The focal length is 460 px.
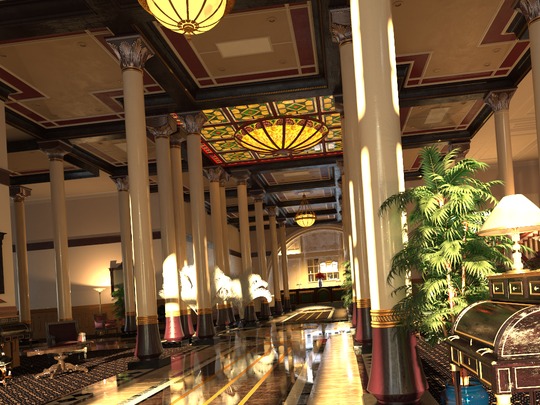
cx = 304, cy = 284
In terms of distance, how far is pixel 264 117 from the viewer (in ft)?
42.7

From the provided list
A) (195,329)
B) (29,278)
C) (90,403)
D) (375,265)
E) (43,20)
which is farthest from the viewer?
(29,278)

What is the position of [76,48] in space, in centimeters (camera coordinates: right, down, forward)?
(-453, -458, 890)

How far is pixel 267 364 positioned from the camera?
7.39 m

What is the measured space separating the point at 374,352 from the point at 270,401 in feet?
4.95

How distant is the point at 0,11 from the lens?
296 inches

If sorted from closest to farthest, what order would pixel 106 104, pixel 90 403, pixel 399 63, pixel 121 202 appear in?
pixel 90 403 → pixel 399 63 → pixel 106 104 → pixel 121 202

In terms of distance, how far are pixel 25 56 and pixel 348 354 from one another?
8.60 metres

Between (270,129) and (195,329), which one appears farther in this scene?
(195,329)

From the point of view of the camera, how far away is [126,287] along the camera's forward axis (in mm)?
16648

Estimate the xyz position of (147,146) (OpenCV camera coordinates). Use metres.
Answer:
(-5.14, -4.43, 14.73)

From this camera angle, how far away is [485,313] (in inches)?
93.6

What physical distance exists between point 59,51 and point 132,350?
6.74 m

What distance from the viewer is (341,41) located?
795cm

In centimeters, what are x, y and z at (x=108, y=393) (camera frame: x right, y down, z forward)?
(-256, 143, 599)

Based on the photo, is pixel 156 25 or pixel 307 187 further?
pixel 307 187

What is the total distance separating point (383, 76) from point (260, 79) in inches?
309

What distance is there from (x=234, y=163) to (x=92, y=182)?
20.7 ft

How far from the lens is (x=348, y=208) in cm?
1131

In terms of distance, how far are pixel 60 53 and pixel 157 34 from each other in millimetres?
2108

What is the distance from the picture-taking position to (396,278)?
3.74 meters

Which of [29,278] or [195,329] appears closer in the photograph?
[195,329]

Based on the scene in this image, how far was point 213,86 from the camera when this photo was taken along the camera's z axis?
10.9 metres
